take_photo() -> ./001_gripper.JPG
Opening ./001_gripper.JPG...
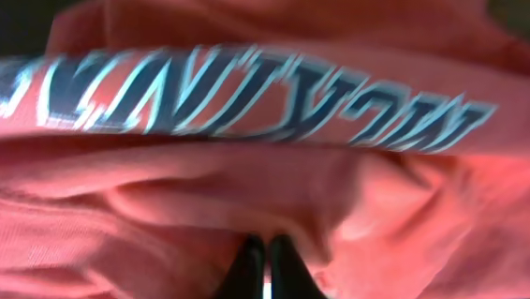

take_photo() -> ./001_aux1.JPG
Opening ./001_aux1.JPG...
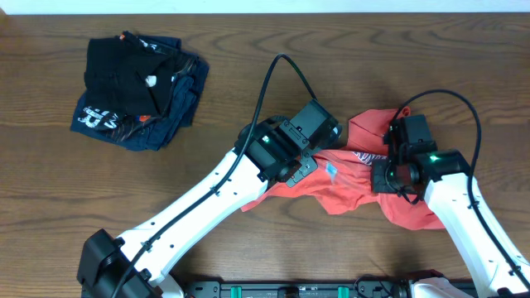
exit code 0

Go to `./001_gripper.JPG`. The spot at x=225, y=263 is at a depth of 12 cm.
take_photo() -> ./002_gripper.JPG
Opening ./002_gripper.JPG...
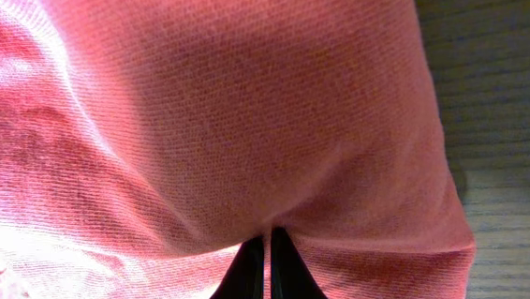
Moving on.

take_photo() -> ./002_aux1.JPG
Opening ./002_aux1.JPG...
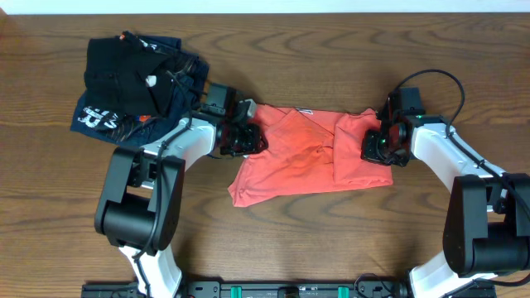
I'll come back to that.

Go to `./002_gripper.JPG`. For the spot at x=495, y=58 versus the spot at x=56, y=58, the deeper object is the spot at x=56, y=58.
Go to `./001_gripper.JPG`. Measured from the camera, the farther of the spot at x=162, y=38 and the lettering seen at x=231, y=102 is the spot at x=162, y=38.
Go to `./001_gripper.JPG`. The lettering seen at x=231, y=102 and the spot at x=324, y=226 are 6 cm apart.
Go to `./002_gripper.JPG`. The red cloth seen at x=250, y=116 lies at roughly 9 cm from the camera.
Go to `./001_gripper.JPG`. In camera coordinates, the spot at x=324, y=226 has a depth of 12 cm.
